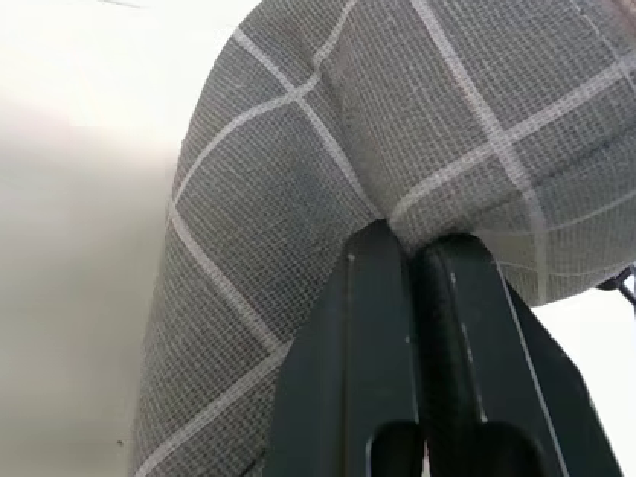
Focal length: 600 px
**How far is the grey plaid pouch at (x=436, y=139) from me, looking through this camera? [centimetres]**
8.7 cm

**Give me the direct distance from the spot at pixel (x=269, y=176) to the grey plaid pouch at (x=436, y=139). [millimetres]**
31 mm

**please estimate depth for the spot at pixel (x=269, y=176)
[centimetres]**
10.4 cm

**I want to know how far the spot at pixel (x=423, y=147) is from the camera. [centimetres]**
8.7 cm

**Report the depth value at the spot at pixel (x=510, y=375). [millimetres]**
62 mm

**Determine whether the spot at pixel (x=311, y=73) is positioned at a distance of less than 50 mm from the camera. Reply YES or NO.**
NO

